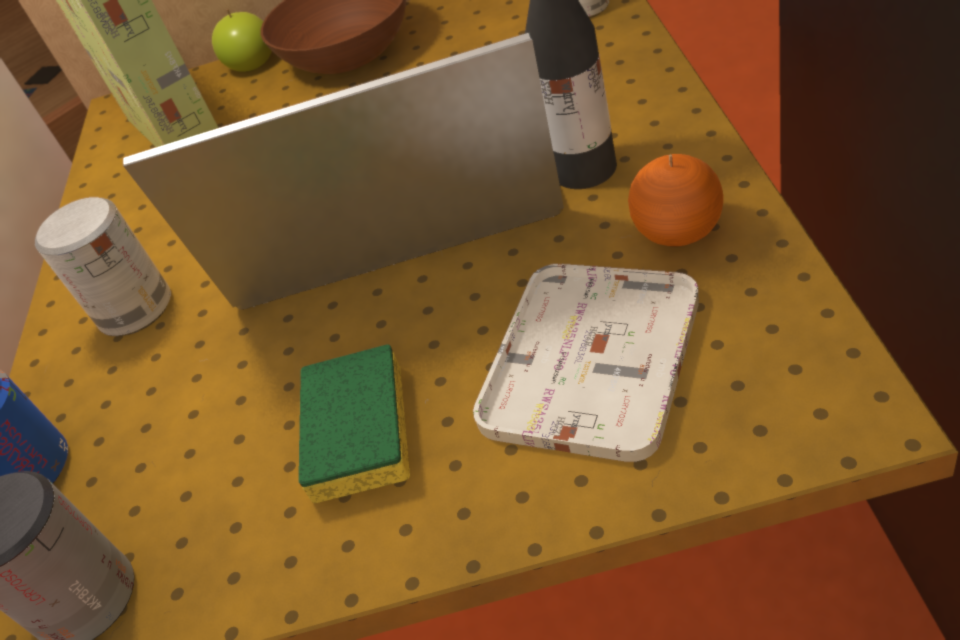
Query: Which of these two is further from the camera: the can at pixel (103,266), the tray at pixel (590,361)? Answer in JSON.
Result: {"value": "can"}
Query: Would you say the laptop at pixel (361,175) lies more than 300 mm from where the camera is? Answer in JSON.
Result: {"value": true}
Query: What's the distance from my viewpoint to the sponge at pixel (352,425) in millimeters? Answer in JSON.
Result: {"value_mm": 658}
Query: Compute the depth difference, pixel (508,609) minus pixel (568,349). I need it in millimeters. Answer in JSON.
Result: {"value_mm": 870}
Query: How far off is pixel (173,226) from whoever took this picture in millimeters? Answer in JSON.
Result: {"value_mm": 719}
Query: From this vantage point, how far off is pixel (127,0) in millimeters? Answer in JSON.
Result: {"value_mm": 906}
